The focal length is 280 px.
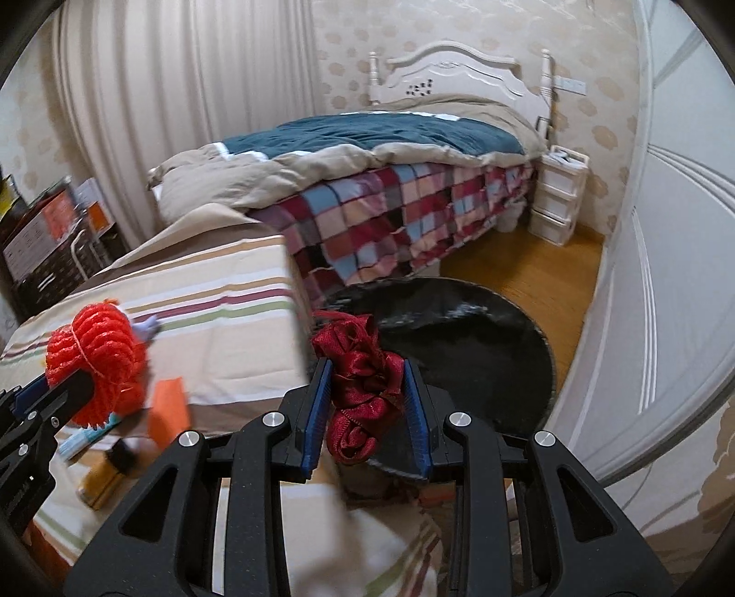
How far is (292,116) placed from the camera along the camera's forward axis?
194.0 cm

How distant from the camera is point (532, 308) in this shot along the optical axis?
1.091 meters

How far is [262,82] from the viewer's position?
5.256ft

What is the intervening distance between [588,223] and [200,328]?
2147 mm

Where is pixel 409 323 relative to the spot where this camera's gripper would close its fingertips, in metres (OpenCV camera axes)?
(0.054, 0.000, 0.254)

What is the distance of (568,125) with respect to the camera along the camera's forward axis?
123.7 centimetres

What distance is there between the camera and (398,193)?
0.689 m

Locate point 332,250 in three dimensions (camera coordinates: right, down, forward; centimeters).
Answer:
(-7.7, -10.0, 60.7)

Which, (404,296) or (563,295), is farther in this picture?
(563,295)

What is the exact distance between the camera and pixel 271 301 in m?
0.256

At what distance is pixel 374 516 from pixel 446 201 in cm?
86.1

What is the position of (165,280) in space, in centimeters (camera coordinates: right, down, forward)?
(-26.4, -2.0, 30.1)

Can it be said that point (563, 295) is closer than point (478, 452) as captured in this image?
No

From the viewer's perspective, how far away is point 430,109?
1499mm

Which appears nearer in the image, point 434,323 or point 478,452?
point 478,452

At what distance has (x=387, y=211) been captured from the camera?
2.234 ft

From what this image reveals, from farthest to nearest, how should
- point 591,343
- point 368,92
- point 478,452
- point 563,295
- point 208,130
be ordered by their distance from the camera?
point 368,92
point 208,130
point 563,295
point 591,343
point 478,452

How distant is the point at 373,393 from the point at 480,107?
5.901 ft

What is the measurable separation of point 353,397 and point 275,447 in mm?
44

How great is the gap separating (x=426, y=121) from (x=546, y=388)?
4.404ft

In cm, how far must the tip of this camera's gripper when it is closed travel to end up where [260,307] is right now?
15.9

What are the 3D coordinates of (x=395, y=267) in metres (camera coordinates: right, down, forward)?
(0.076, -0.081, 0.785)

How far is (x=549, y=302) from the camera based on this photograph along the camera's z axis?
111.0cm

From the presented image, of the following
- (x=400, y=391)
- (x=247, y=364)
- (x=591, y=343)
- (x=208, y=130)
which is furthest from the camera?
(x=208, y=130)

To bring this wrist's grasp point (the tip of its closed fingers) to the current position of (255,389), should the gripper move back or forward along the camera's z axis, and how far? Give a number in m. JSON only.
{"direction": "forward", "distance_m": 0.052}

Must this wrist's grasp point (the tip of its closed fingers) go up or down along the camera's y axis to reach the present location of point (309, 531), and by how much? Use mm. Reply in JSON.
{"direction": "down", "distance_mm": 89}

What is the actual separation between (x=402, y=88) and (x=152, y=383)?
2.545 m
